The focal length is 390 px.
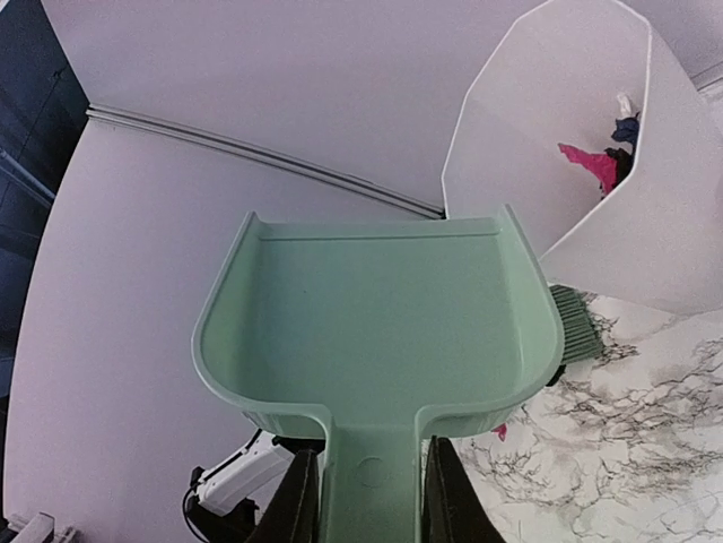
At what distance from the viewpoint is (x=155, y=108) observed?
74.6cm

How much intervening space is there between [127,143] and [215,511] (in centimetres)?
80.6

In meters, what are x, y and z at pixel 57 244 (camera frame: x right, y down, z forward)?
(-0.672, -0.054, 0.710)

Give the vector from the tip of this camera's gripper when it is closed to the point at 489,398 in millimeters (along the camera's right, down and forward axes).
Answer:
(49, -5, 37)

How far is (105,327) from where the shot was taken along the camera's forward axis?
28.62 inches

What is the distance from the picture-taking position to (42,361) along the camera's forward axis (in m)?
0.663

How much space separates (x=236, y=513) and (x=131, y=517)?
0.452 m

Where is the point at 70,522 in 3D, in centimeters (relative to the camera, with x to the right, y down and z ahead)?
(-65.8, 59.0, 60.7)

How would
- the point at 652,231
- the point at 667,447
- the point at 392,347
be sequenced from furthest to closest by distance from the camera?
the point at 667,447 → the point at 652,231 → the point at 392,347

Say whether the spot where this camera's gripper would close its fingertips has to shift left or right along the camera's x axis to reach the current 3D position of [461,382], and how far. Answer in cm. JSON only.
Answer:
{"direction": "right", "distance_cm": 3.9}

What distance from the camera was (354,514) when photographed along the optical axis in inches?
3.38

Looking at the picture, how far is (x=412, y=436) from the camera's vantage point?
0.319ft

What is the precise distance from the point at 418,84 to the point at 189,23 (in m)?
0.375

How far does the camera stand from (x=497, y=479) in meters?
0.515

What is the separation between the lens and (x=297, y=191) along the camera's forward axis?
3.010 feet

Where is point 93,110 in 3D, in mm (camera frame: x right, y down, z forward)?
(-632, -386, 751)

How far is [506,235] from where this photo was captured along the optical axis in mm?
168

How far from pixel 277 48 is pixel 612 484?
74.9cm

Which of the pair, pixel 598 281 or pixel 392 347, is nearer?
pixel 392 347

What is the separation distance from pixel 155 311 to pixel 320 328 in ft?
2.442

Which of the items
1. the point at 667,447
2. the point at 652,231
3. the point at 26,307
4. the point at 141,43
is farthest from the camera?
the point at 26,307

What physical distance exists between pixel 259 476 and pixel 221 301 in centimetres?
40.0

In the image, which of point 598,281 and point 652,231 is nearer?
point 652,231

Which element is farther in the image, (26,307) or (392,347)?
(26,307)

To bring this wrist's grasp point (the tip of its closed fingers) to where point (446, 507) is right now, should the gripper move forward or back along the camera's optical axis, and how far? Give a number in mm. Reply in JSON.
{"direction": "back", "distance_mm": 27}

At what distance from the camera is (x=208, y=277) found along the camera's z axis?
0.820 meters

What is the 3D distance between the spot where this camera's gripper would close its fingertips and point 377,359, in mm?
56
